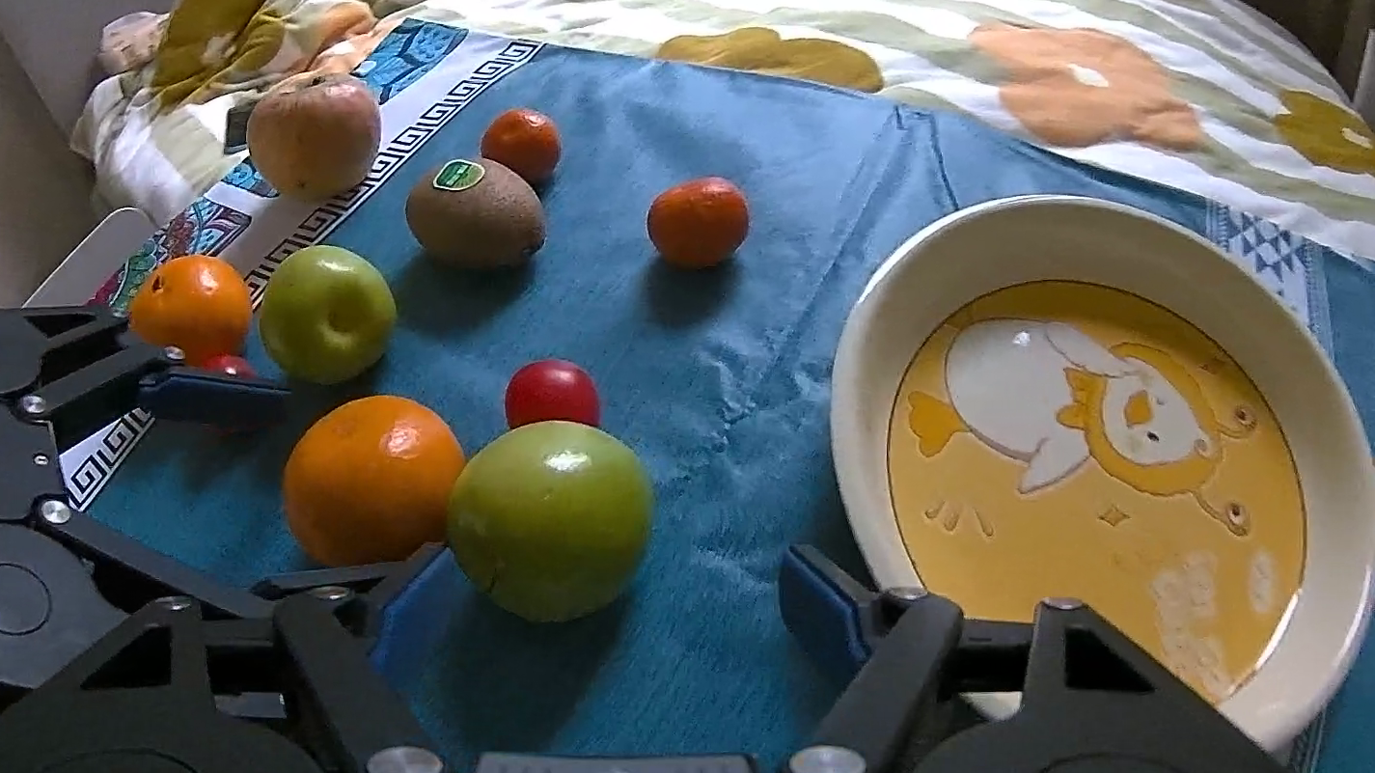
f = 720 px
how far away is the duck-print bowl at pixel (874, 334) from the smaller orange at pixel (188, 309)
10.3 inches
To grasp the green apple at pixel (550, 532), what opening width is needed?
2.1 inches
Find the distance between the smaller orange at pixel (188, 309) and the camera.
10.3 inches
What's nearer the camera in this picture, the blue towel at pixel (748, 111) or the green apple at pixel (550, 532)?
the green apple
